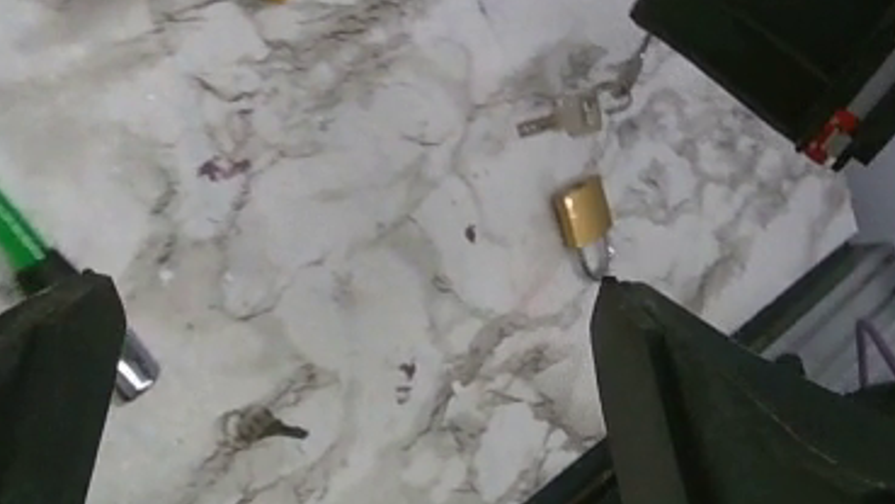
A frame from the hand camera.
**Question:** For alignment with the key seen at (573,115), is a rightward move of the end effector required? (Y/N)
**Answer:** Y.

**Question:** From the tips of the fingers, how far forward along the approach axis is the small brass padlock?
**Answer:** Around 24.3cm.

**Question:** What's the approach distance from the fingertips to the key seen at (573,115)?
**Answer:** Around 29.8cm.

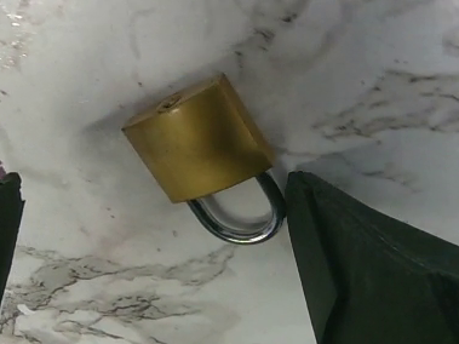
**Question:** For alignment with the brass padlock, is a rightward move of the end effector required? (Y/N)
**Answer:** Y.

